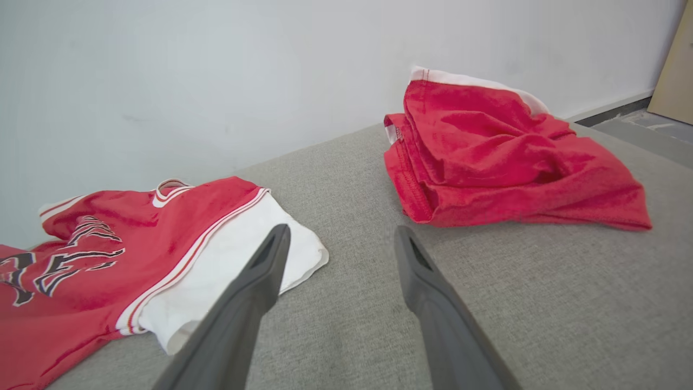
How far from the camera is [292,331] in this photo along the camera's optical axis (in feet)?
0.536

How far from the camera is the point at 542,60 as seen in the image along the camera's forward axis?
0.648 metres

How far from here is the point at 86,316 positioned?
7.44 inches

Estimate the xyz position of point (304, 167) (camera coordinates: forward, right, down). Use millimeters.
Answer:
(329, -49, -60)

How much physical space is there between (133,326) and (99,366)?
3.8 cm

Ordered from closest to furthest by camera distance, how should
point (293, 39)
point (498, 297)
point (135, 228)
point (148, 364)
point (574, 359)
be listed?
point (574, 359)
point (498, 297)
point (148, 364)
point (135, 228)
point (293, 39)

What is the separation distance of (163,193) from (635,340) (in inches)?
16.49

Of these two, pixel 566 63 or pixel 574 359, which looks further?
pixel 566 63

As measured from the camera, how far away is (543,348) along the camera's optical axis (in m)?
0.127

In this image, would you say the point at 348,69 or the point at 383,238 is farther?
the point at 348,69

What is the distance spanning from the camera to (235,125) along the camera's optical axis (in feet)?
1.979

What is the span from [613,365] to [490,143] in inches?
5.70

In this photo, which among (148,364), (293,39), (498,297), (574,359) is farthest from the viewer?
(293,39)

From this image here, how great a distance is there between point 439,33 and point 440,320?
679 mm

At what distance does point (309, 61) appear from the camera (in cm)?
55.9

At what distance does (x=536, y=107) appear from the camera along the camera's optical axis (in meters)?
0.237

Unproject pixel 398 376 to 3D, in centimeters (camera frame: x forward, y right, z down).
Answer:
(13.2, 2.7, 8.0)

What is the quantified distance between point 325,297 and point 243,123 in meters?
0.544

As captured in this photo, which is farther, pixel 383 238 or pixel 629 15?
pixel 629 15

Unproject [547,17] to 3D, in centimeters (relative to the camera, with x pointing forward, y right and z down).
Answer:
(59.0, 47.1, -45.8)

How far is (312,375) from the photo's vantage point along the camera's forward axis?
143mm

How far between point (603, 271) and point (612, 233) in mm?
34

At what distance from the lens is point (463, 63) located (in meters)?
0.616
